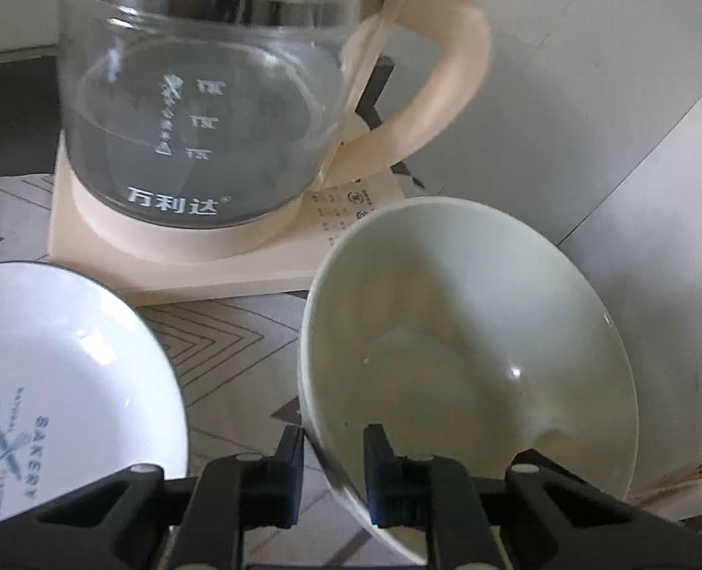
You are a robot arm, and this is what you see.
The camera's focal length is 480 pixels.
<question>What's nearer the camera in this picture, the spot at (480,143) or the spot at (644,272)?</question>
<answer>spot at (480,143)</answer>
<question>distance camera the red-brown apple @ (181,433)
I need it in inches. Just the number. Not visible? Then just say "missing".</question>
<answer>missing</answer>
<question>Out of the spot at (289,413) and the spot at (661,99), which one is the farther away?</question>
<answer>spot at (661,99)</answer>
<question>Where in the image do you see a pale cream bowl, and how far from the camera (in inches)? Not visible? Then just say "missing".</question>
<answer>(465,362), 8.6 in</answer>
